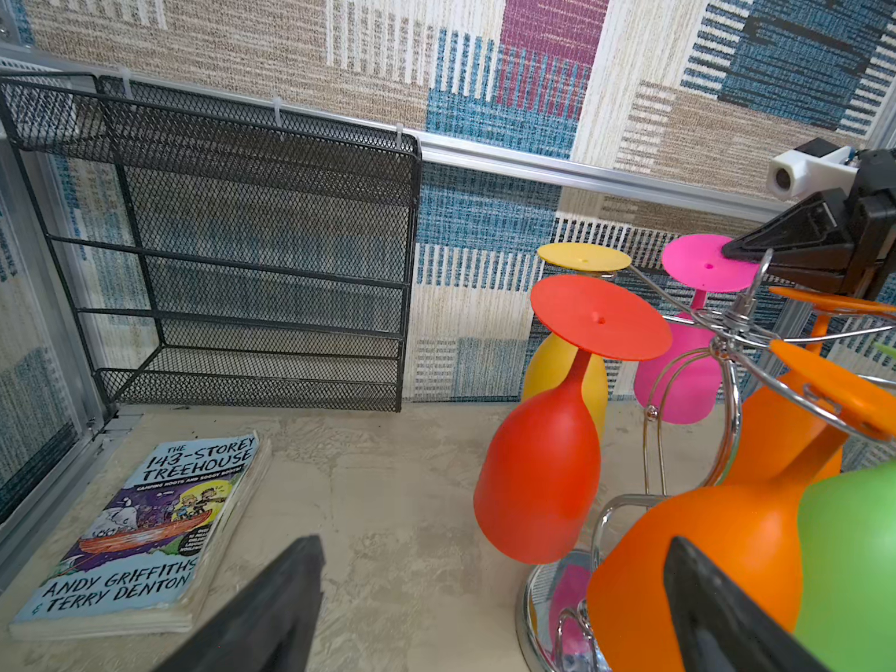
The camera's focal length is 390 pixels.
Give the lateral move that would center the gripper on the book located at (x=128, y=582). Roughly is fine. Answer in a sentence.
Relative to the jaws, the side-to-side position of the book located at (x=128, y=582) is 31 centimeters to the left.
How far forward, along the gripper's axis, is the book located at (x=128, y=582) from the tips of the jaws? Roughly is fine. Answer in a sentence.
Ignoring sideways offset, the book located at (x=128, y=582) is ahead of the fingertips along the approach axis by 14 centimeters.
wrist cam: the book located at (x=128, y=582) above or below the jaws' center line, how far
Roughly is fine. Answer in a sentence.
The gripper's vertical error to the book located at (x=128, y=582), expressed in its own frame, is 23 centimeters down.
